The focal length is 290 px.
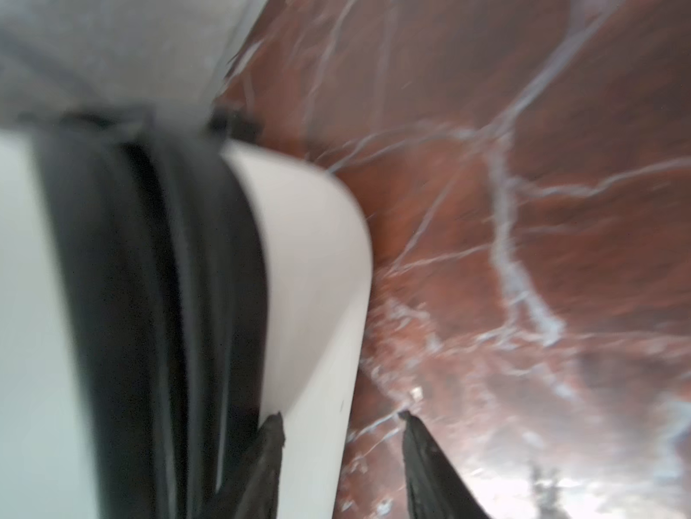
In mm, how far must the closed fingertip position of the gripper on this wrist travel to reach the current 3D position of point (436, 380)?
76

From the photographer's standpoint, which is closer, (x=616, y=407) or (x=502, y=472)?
(x=616, y=407)

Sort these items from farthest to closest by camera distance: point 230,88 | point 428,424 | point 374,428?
point 230,88 → point 374,428 → point 428,424

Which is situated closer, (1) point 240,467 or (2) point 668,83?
(1) point 240,467

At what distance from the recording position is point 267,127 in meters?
0.202

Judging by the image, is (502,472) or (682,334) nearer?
(682,334)

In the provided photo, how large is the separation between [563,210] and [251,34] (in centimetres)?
21.2

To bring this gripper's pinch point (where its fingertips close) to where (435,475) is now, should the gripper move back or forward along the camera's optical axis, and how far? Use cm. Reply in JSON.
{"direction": "back", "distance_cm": 2.6}

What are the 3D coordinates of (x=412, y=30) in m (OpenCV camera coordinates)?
(0.030, -0.097, 0.135)

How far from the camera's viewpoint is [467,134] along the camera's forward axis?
5.00 inches

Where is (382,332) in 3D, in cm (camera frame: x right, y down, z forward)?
(2.1, 3.9, 16.7)

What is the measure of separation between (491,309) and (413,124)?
3.43 inches

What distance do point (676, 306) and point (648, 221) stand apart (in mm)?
27

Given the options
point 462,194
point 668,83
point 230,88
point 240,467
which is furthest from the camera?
point 230,88

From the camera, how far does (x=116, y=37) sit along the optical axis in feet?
0.690

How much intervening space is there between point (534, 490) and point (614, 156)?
0.428ft

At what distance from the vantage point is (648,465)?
10.5 centimetres

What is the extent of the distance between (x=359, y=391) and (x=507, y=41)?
17.9 centimetres

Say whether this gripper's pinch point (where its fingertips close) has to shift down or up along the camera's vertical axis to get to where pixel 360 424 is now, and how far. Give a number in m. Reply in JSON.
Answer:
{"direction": "down", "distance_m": 0.048}

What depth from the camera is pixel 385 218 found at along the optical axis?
15.6 cm

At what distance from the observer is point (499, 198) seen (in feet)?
0.402

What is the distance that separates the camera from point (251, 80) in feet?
0.675

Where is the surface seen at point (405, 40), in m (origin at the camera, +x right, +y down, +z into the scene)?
(0.028, -0.095, 0.137)

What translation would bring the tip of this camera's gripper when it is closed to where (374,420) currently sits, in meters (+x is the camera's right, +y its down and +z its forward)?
(0.021, 0.041, 0.085)

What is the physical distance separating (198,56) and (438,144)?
0.229 metres

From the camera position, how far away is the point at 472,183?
12.8cm

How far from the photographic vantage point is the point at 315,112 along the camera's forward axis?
6.89 inches
